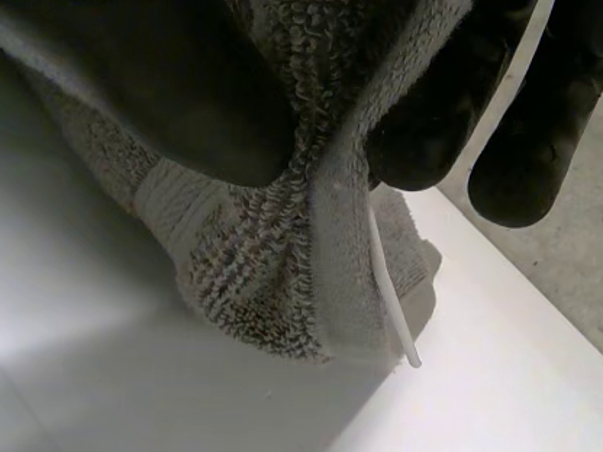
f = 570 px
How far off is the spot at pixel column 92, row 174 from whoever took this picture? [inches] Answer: 9.8
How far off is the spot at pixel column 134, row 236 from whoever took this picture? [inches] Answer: 9.3
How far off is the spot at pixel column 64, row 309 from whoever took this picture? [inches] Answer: 7.3
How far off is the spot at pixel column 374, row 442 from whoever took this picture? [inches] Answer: 9.2
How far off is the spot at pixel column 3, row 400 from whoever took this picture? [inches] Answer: 5.9
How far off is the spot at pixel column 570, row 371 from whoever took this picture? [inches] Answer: 18.3
